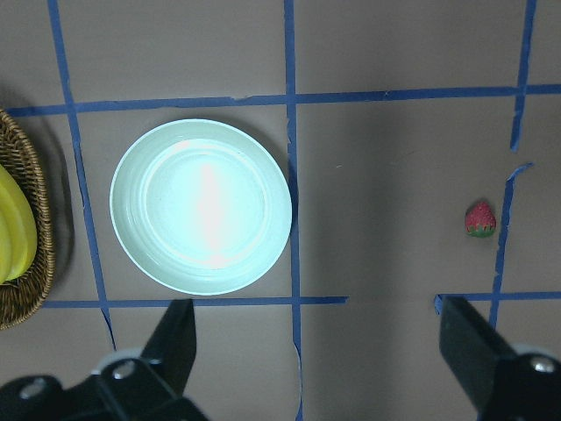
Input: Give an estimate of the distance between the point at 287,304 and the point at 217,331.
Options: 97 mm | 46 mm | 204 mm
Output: 97 mm
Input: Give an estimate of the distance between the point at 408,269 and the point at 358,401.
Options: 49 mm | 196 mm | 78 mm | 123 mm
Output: 196 mm
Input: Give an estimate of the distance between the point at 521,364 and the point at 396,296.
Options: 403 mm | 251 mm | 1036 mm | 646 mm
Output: 403 mm
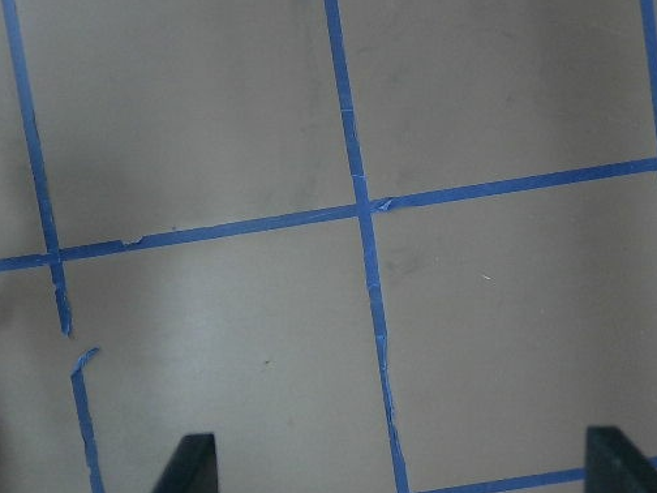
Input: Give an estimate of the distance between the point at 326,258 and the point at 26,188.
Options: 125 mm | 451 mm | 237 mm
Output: 237 mm
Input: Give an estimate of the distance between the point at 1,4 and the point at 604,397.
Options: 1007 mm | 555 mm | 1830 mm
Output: 555 mm
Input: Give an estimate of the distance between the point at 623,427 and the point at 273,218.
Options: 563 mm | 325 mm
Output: 325 mm
